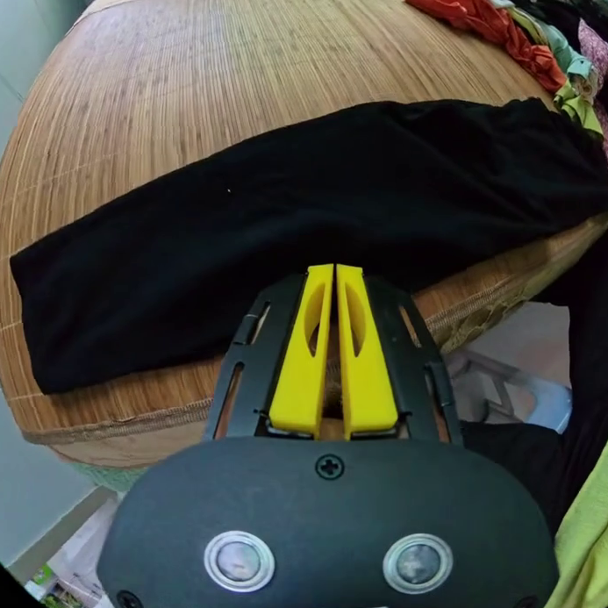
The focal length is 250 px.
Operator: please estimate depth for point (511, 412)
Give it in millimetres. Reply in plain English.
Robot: Relative to the camera, point (511, 412) sits at a depth of 661 millimetres.
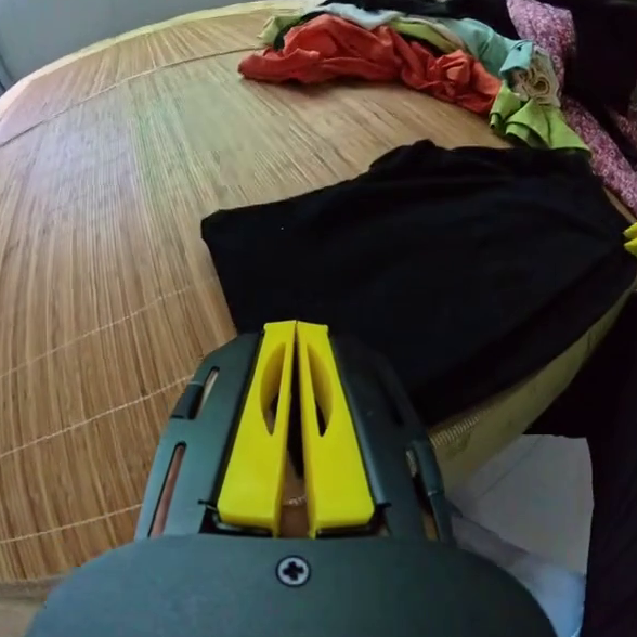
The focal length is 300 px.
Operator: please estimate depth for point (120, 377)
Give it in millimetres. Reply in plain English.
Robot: Relative to the camera, point (120, 377) sits at a depth of 199 millimetres.
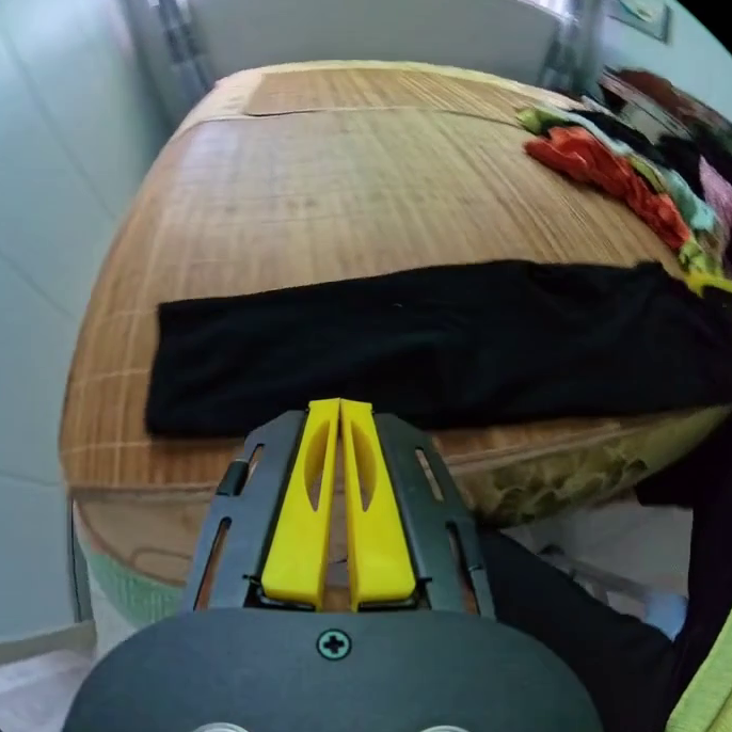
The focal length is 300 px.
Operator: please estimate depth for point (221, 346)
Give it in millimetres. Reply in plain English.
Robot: Relative to the camera, point (221, 346) sits at a depth of 256 millimetres.
